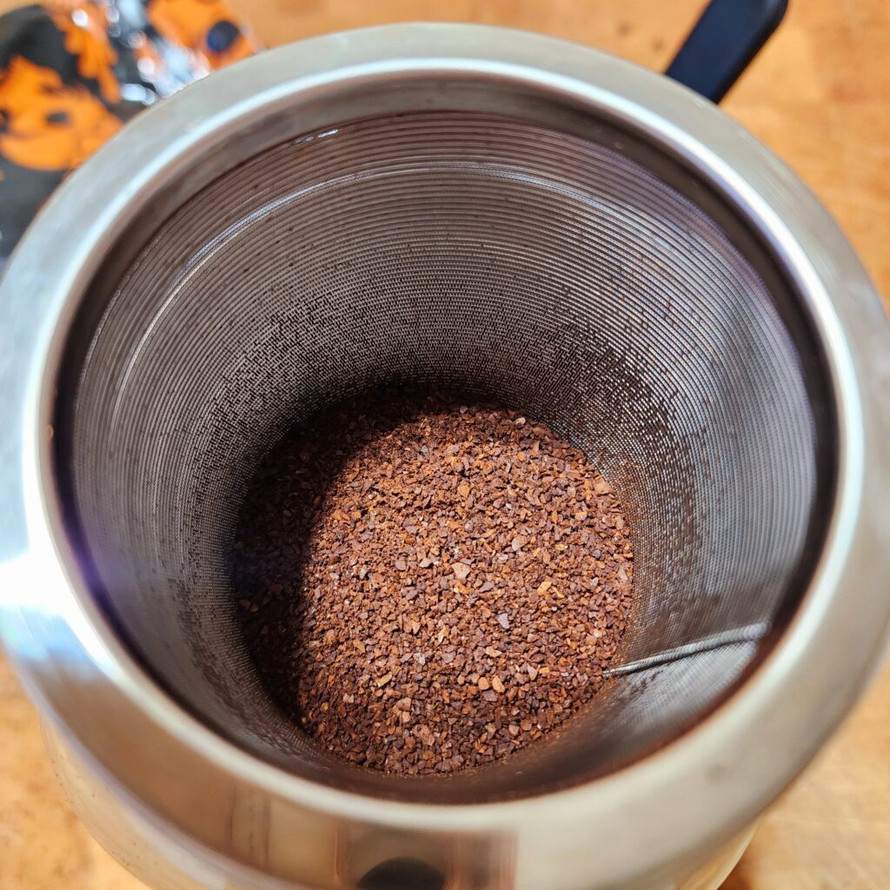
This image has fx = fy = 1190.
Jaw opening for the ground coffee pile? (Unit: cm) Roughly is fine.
5 cm
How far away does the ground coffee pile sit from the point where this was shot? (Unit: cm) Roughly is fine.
16 cm
